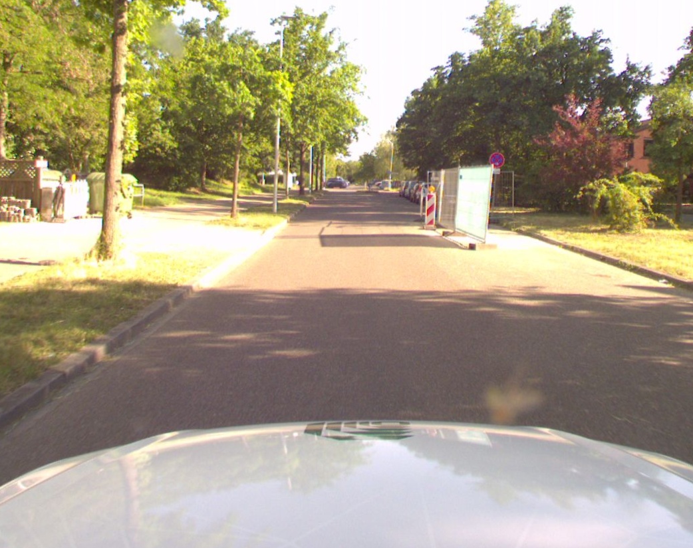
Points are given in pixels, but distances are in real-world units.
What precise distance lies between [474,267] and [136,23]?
7152mm

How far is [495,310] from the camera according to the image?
25.8 feet

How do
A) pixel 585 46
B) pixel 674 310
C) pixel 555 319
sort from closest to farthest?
1. pixel 555 319
2. pixel 674 310
3. pixel 585 46

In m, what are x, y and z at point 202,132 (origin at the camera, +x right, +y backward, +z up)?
(-10.91, -47.55, 10.60)

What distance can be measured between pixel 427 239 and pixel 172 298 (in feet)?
32.6

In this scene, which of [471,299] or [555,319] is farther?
[471,299]

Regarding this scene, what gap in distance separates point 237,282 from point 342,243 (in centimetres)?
639

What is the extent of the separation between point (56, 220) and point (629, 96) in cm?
2999

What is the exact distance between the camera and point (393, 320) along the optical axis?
7338 millimetres

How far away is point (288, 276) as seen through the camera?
10.8 metres

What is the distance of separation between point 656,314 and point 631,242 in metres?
9.64

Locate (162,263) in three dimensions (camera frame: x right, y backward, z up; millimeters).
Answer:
(-3159, -11157, 221)

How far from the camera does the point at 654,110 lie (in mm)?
22319

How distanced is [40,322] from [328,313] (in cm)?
307

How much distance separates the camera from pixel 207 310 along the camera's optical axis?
7.98m

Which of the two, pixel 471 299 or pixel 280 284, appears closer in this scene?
pixel 471 299

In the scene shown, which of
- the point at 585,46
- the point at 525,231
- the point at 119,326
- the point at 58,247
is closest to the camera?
the point at 119,326

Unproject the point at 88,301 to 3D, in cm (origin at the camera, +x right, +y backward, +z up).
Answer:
(-305, -775, -29)

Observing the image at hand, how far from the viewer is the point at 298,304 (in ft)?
27.0

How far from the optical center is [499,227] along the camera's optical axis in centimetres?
2386

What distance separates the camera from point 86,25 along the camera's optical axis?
9984 millimetres

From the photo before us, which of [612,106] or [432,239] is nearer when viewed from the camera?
[432,239]

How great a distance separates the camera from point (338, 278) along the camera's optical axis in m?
10.5
